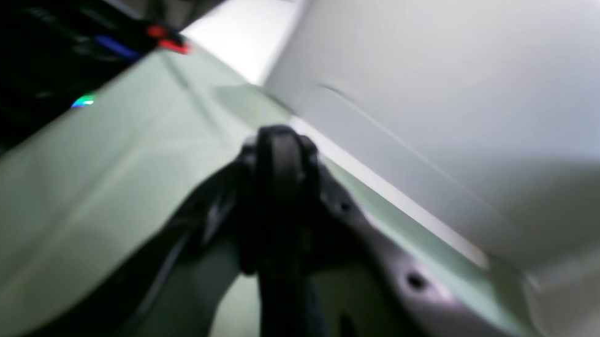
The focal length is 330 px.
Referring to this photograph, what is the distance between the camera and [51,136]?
0.405 m

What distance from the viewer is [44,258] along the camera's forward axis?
0.325 metres

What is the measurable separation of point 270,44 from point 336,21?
321mm

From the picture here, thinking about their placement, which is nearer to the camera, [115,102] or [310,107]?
[115,102]

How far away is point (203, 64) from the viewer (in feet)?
2.235

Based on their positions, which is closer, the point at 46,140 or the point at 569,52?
the point at 46,140

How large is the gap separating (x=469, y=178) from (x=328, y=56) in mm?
385

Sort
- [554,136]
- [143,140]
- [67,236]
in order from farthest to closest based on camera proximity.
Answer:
1. [554,136]
2. [143,140]
3. [67,236]

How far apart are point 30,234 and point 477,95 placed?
0.697 m

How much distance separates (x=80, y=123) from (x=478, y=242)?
847 millimetres

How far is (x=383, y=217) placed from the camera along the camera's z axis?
27.25 inches

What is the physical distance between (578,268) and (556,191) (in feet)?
0.727

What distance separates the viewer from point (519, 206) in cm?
73.0

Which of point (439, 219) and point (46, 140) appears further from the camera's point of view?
point (439, 219)

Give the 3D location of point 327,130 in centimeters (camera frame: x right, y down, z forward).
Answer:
(5.8, -8.4, 74.5)

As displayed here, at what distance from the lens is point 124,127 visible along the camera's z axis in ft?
1.572

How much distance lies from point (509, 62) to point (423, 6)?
0.555 ft

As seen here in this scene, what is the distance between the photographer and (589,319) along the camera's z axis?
70.7 cm

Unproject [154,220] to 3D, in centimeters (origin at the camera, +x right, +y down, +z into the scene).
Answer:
(-19.0, 6.8, 41.8)

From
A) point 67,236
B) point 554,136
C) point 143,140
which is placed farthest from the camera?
point 554,136

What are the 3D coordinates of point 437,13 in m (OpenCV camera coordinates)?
(0.220, -0.252, 0.563)

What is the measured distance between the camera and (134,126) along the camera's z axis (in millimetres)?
489

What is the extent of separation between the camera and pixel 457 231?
31.89 inches
